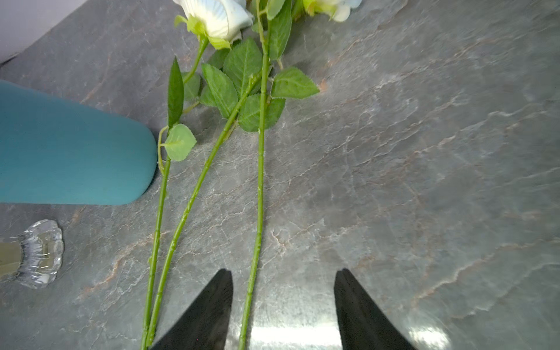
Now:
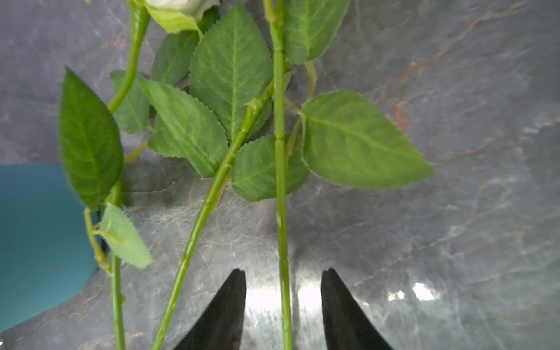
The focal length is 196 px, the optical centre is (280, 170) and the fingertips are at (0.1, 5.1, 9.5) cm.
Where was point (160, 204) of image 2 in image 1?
[195, 142]
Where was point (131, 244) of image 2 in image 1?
[183, 143]
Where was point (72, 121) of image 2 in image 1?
[171, 78]
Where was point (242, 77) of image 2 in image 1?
[248, 68]
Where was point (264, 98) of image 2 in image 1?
[258, 76]
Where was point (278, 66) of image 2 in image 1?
[264, 60]
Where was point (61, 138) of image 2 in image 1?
[166, 84]
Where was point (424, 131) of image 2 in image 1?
[334, 91]
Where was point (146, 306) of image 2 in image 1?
[175, 210]
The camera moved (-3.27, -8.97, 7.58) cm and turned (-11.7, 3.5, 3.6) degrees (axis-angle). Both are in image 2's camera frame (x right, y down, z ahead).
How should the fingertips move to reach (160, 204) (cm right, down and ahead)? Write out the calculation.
Same point in image 1: (195, 142)
Lens distortion: small
With the camera's turn undone = (195, 142) rotated by (11.7, -3.5, -3.6) degrees = (173, 104)
Disparity in y = 104 − 204 = -100 px
Pixels from centre = 104 − 170 = -66 px
Depth = (focal length × move down − pixels from centre × move ahead) ÷ disparity = (196 × (-8.97) − (-66) × 7.58) ÷ (-100) = (-1758.12 − (-500.28)) ÷ (-100) = -1257.84 ÷ (-100) = 12.6 cm
Right of the camera ≈ -7.8 cm
Down from the camera ≈ 2.0 cm
From the fingertips = (right, down, depth) − fingertips = (-7.8, 2.0, 12.6) − (0.1, 5.1, 9.5) = (-7.9, -3.1, 3.1) cm
Between the fingers? no
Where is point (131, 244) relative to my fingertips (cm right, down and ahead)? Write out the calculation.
Same point in image 1: (183, 143)
Lens distortion: small
With the camera's turn undone = (183, 143) rotated by (11.7, -3.5, -3.6) degrees = (159, 106)
Disparity in y = 106 − 244 = -138 px
Pixels from centre = 106 − 170 = -64 px
Depth = (focal length × move down − pixels from centre × move ahead) ÷ disparity = (196 × (-8.97) − (-64) × 7.58) ÷ (-138) = (-1758.12 − (-485.12)) ÷ (-138) = -1273 ÷ (-138) = 9.2 cm
Right of the camera ≈ -7.0 cm
Down from the camera ≈ 3.3 cm
From the fingertips = (right, down, depth) − fingertips = (-7.0, 3.3, 9.2) − (0.1, 5.1, 9.5) = (-7.1, -1.8, -0.3) cm
Between the fingers? no
